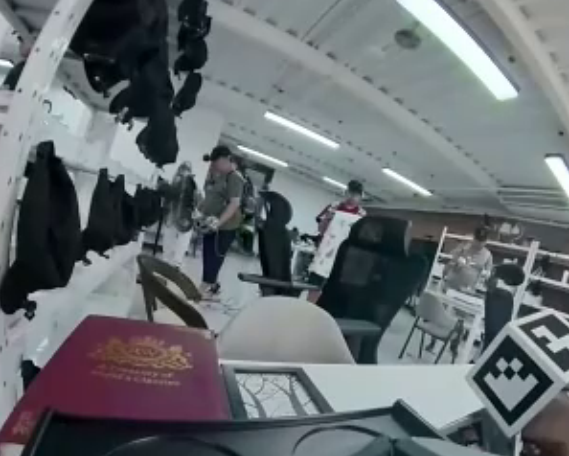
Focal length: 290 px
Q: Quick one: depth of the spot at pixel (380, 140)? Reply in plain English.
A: The spot at pixel (380, 140) has a depth from the camera of 4365 mm.
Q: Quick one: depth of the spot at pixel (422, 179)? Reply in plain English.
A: The spot at pixel (422, 179) has a depth from the camera of 4649 mm.
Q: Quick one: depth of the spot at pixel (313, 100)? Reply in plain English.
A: The spot at pixel (313, 100) has a depth from the camera of 4000 mm.
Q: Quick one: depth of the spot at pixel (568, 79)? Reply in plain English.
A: The spot at pixel (568, 79) has a depth from the camera of 1580 mm.
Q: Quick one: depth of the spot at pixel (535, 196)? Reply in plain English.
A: The spot at pixel (535, 196) has a depth from the camera of 3320 mm.
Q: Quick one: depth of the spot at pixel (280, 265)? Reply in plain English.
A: The spot at pixel (280, 265) has a depth from the camera of 1448 mm.
